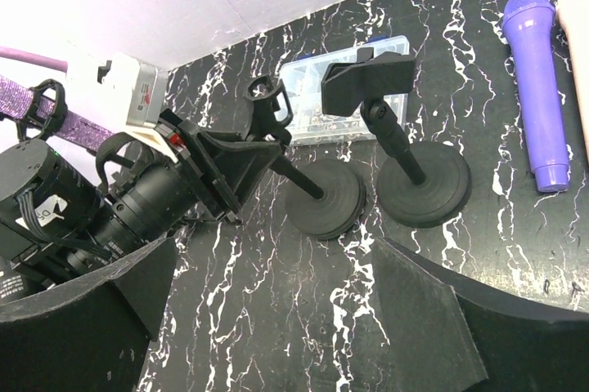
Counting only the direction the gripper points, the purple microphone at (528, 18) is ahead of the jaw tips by 316 mm.
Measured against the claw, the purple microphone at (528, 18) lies right.
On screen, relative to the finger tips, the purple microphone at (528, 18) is higher.
